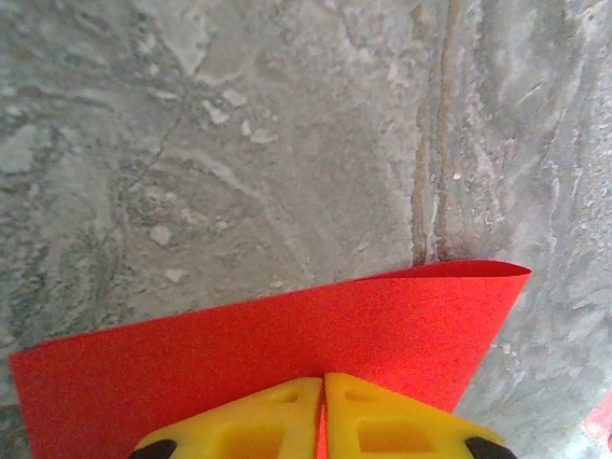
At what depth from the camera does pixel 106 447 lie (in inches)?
2.70

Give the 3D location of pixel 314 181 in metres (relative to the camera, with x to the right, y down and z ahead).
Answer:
(0.001, -0.007, 0.063)

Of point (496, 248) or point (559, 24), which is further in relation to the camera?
point (496, 248)

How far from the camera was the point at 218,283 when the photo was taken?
64 millimetres

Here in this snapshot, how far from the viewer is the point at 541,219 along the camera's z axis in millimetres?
104

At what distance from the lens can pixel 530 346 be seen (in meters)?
0.145

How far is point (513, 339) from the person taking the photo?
0.440 ft

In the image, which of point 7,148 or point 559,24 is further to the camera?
point 559,24

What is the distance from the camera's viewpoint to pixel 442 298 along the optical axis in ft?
0.310

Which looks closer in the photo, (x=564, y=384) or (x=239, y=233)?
(x=239, y=233)

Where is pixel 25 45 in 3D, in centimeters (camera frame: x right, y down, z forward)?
(-2.6, -1.7, 3.9)

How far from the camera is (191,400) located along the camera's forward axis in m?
0.073

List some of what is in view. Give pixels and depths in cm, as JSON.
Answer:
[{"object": "grey tabletop", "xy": [231, 140], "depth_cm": 5.4}]

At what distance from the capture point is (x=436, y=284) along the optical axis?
0.299 feet

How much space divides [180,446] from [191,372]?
1.2 centimetres

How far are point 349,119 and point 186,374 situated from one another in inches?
1.90

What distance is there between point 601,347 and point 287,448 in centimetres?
19.7
